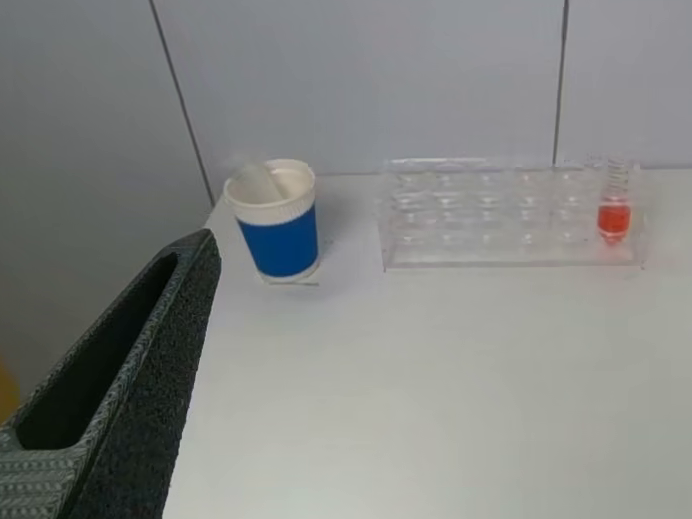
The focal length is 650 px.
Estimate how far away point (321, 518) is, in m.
0.420
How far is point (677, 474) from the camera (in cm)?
43.1
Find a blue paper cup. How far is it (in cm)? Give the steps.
Position in the image: (278, 224)
Edge pixels: (238, 223), (315, 219)
Span in pixels = √((315 - 238)² + (223 - 219)²) = 77 px
Physical span ≈ 6.6 cm
Depth = focal length · physical span / span in pixels = 650 · 6.6 / 77 = 55.7 cm
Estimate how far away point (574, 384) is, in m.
0.497
